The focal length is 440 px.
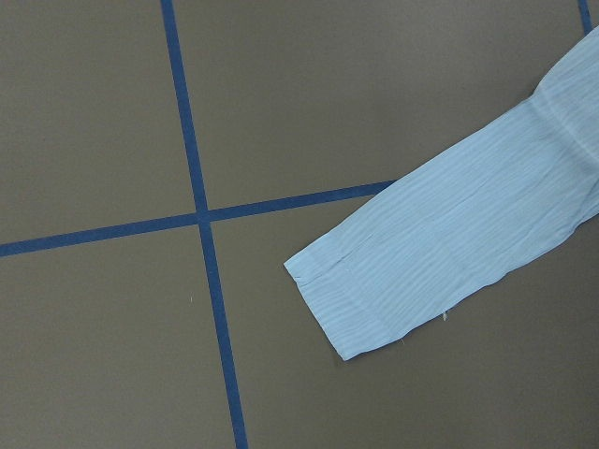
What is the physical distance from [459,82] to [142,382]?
0.39 m

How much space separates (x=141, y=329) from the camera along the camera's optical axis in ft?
1.18

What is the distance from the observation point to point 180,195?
36.8 centimetres

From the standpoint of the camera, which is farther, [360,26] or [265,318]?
[360,26]

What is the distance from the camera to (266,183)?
1.240 ft

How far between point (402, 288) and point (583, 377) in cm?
19.7

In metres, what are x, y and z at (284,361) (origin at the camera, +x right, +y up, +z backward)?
(-0.013, -0.115, -0.372)

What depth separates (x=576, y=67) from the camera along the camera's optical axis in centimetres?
42.2

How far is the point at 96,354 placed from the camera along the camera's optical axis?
0.35m

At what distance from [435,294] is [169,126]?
274 mm

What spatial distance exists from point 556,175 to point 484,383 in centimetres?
20.8

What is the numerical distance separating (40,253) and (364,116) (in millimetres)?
297

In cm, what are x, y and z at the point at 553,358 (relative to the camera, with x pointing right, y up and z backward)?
(23.6, -12.3, -40.4)

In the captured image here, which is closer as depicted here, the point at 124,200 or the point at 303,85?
the point at 124,200

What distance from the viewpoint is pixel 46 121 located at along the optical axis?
14.05 inches

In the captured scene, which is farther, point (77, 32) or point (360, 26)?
point (360, 26)

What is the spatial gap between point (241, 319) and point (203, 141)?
0.15m

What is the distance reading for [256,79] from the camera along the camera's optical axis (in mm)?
382

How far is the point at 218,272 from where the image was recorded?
14.52 inches

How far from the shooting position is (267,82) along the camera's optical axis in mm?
383

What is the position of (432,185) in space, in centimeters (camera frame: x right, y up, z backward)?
(12.1, 3.8, -39.7)
